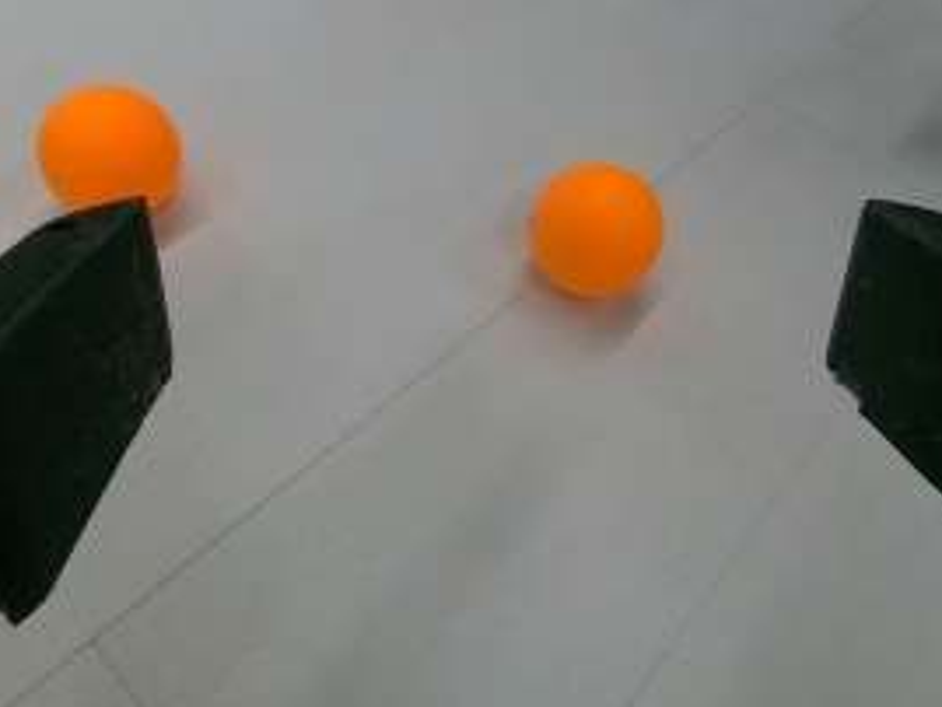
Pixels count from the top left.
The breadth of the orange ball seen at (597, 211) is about 3.8 cm.
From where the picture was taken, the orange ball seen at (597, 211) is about 21.2 cm away.
